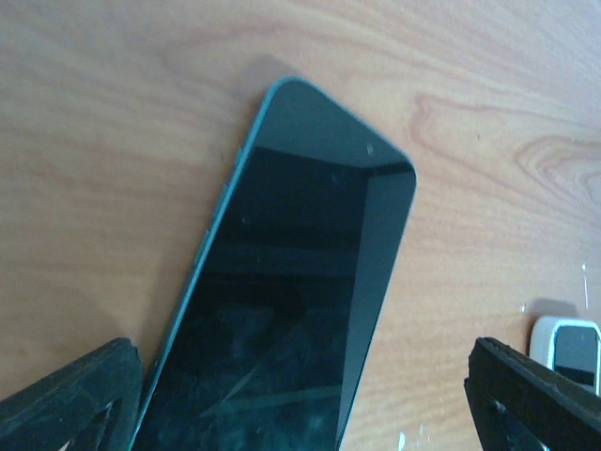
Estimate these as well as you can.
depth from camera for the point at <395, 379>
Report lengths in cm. Around 15.2cm
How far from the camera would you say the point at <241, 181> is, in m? Around 0.111m
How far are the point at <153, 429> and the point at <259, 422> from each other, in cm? Around 3.3cm
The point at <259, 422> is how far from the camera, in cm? Around 11.5cm
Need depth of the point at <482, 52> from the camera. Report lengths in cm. Around 19.3cm
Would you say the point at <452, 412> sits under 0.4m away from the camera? Yes
